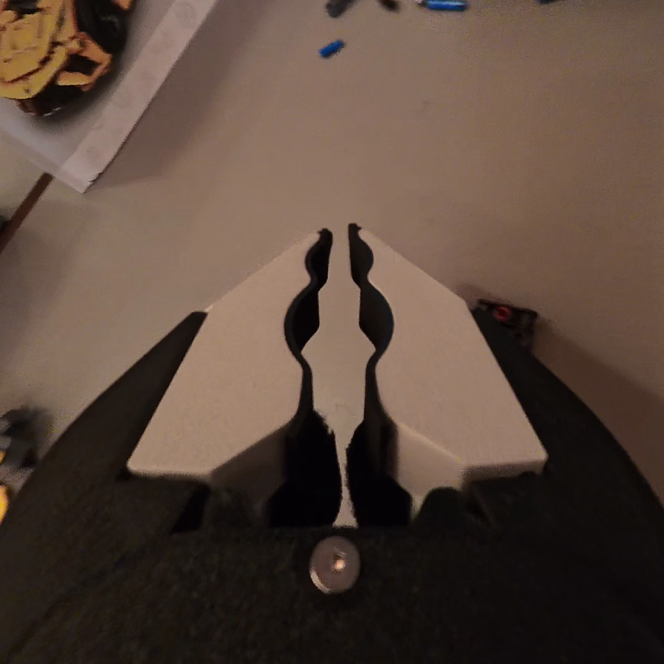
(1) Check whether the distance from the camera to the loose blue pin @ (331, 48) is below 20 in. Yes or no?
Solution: Yes.
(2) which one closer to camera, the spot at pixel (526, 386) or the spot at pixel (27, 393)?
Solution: spot at pixel (526, 386)
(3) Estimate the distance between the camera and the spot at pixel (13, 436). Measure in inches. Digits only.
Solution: 10.8
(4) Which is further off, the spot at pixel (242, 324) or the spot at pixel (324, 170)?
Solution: spot at pixel (324, 170)
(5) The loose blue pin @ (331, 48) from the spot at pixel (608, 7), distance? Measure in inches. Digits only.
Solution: 6.2
